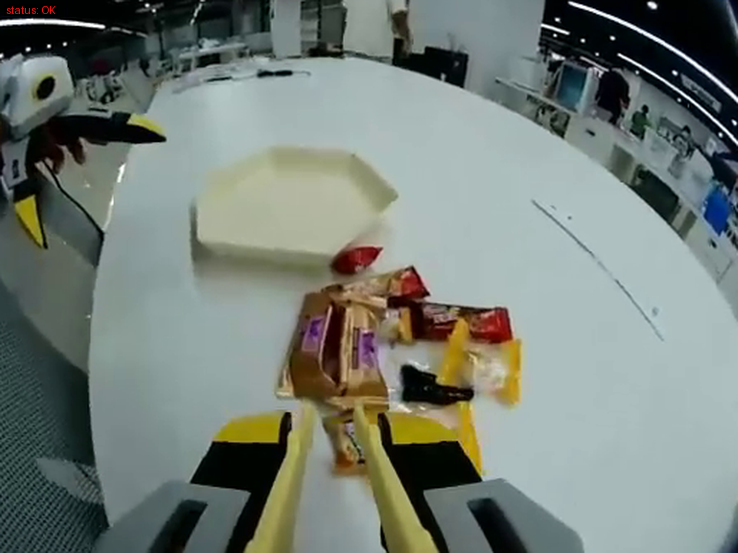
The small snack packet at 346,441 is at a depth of 16.0 cm.
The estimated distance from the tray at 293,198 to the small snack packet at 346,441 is 26.3 cm.
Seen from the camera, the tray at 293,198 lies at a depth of 33.1 cm.
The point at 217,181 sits 31.2 cm from the camera.
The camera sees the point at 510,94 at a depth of 227.1 cm.
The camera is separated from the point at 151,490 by 11.7 cm.
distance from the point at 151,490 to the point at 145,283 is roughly 18.7 cm
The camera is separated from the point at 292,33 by 440.7 cm.
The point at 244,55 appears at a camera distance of 404.3 cm.
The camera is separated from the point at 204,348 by 19.7 cm.
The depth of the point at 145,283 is 22.8 cm.
